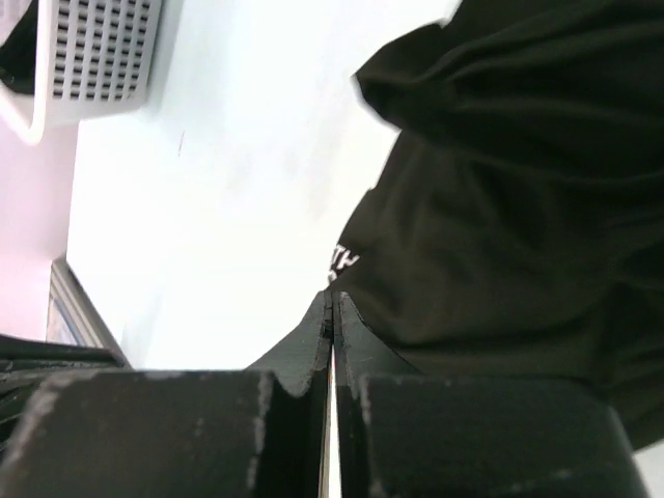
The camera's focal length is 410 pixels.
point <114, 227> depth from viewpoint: 51 cm.
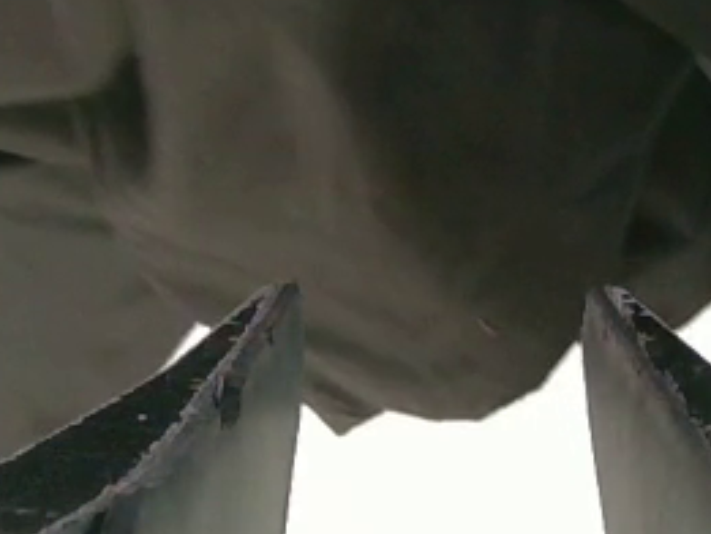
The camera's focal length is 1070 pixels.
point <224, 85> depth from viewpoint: 17 cm.
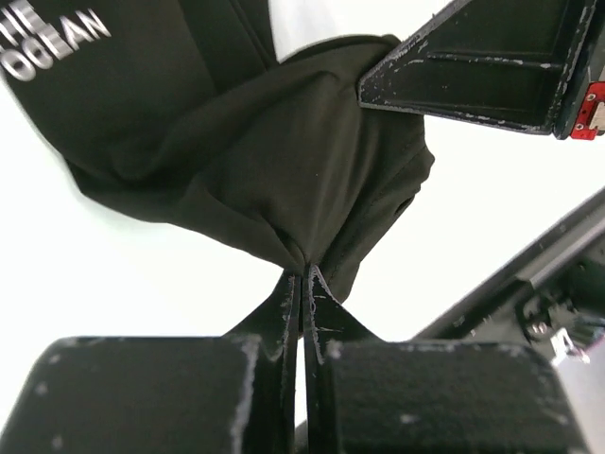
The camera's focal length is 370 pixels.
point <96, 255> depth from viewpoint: 24 cm.
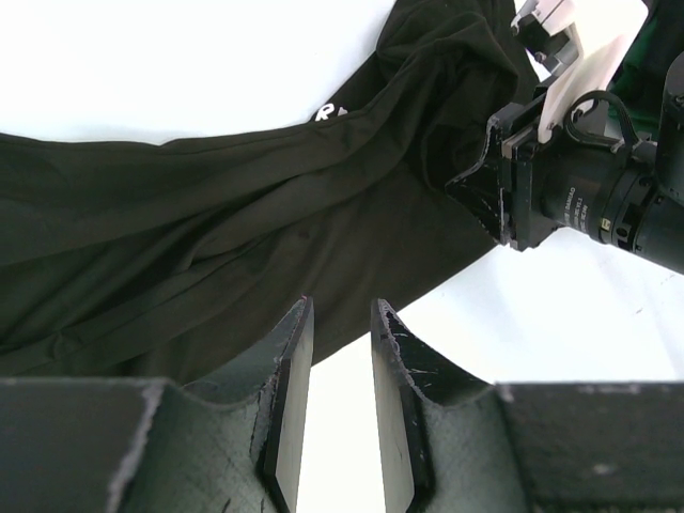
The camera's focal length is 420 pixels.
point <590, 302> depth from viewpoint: 42 cm.
